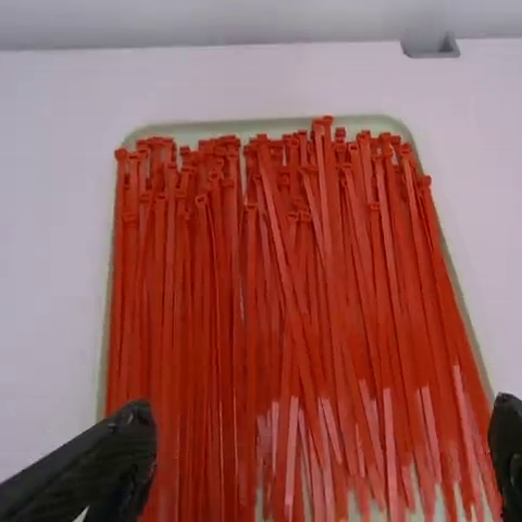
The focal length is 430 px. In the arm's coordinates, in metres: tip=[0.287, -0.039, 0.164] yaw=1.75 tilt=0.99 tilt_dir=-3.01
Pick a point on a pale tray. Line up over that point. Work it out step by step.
Pale tray: pixel (183, 129)
Going straight down, the gripper lands at: (302, 479)
Offset right in the image: about -0.114 m
Offset up in the image: about 0.283 m
Image right, in the arm's axes = (cos(yaw), sin(yaw)) = (cos(1.75), sin(1.75)) = (-0.178, 0.984)
Image up, in the arm's axes = (-sin(yaw), cos(yaw)) = (-0.984, -0.178)
Move = offset right * image right + offset up * image up = -0.114 * (-0.178, 0.984) + 0.283 * (-0.984, -0.178) = (-0.258, -0.163) m
New position = tip + move = (0.287, -0.039) + (-0.258, -0.163) = (0.029, -0.202) m
Length of the move = sqrt((-0.258)^2 + (-0.163)^2) = 0.305 m
Lined up to begin with (within 0.02 m)? 0.305 >= 0.02, so no
